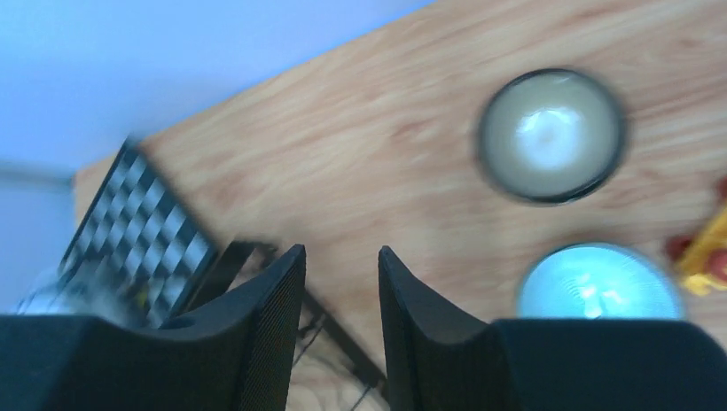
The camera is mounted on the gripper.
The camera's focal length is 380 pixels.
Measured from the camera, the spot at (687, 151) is 0.344 m away.
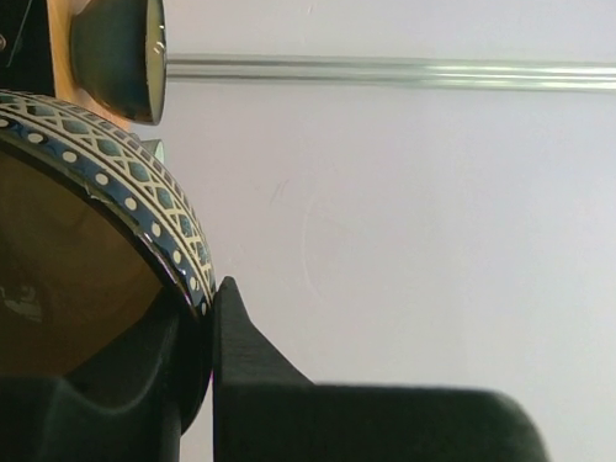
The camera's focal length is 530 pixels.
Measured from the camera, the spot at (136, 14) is 0.378 m away.
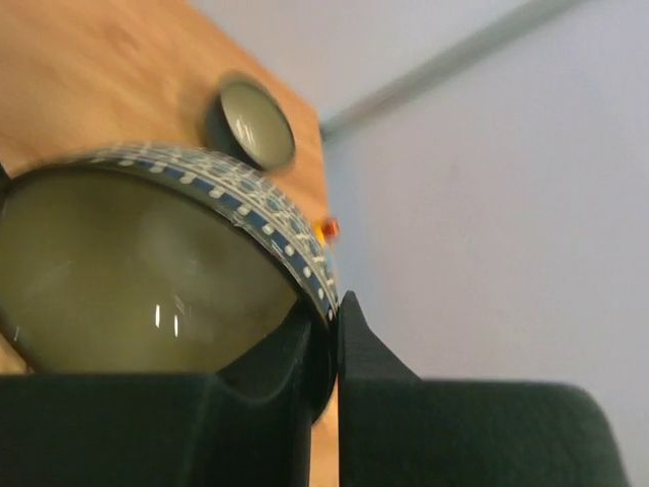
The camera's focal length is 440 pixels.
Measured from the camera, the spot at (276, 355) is 0.088 m away.
